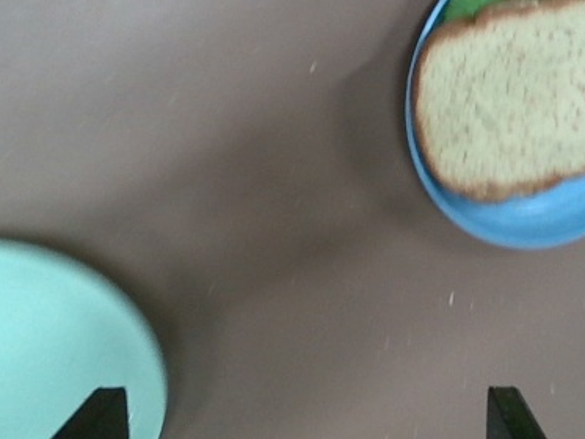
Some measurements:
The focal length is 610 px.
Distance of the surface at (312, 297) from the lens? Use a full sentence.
The range from the camera to the surface at (312, 297) is 40.3 cm.
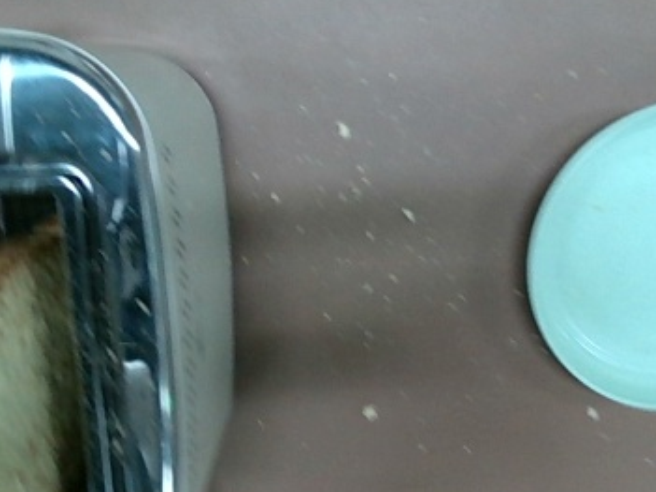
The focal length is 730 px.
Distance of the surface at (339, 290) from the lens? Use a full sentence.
The range from the camera to the surface at (339, 290) is 46.2 cm.
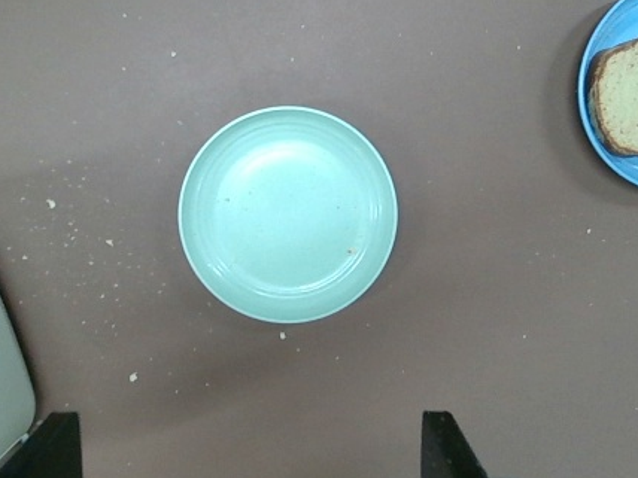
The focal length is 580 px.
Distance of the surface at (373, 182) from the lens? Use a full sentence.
The range from the camera to the surface at (373, 182) is 53.3 cm.
